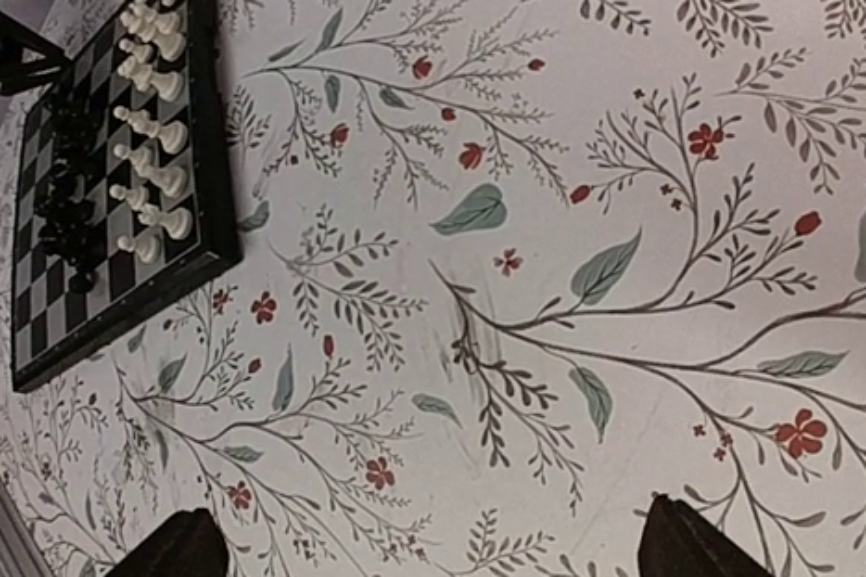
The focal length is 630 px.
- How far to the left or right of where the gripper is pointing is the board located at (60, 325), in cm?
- left: 26 centimeters
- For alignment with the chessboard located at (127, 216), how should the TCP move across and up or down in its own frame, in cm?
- left: 18 centimeters and down: 7 centimeters
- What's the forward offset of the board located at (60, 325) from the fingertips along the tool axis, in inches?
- about 10 inches
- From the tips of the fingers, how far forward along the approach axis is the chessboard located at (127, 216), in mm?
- about 275 millimeters
